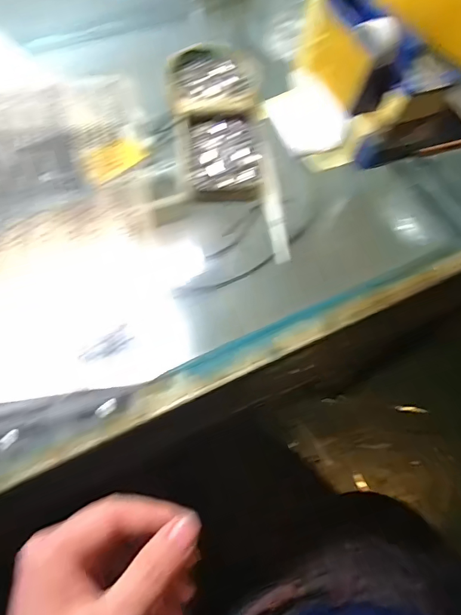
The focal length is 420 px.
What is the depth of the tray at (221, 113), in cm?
36.4
